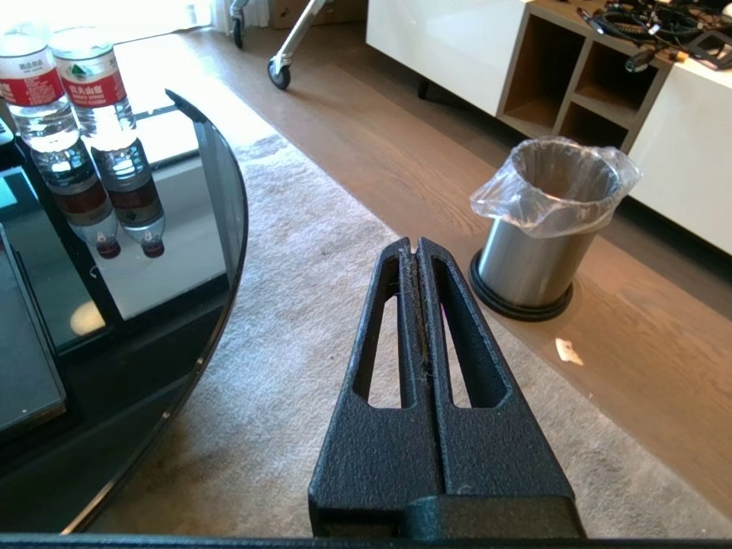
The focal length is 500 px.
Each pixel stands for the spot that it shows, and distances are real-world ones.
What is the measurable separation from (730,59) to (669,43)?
116 mm

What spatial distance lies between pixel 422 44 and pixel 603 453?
1.233m

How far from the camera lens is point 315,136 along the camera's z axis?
1.488 meters

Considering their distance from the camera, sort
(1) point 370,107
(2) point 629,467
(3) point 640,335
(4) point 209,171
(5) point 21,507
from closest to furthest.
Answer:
1. (5) point 21,507
2. (4) point 209,171
3. (2) point 629,467
4. (3) point 640,335
5. (1) point 370,107

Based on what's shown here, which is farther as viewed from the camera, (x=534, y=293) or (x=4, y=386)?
(x=534, y=293)

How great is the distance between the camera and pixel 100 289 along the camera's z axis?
0.452 meters

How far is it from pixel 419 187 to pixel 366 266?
34.9cm

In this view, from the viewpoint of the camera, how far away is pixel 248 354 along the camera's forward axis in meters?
0.942

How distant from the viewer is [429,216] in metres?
1.269

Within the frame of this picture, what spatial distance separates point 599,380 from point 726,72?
0.641m

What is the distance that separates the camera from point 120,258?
0.486 metres

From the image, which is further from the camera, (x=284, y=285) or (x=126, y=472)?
(x=284, y=285)

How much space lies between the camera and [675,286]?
1137mm

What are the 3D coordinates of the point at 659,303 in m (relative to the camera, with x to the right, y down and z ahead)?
(0.643, 0.065, 1.097)

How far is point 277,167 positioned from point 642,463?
1069mm

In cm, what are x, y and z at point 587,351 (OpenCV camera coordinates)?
(44.0, 15.4, 99.5)

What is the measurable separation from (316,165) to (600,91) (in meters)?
0.729

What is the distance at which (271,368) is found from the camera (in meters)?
0.923

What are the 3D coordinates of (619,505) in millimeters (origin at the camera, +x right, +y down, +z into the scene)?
(402, 368, 786)

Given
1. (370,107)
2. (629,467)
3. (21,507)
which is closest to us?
(21,507)

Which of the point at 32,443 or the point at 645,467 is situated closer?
the point at 32,443

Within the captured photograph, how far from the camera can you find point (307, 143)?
1465mm

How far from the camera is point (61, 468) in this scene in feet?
1.098
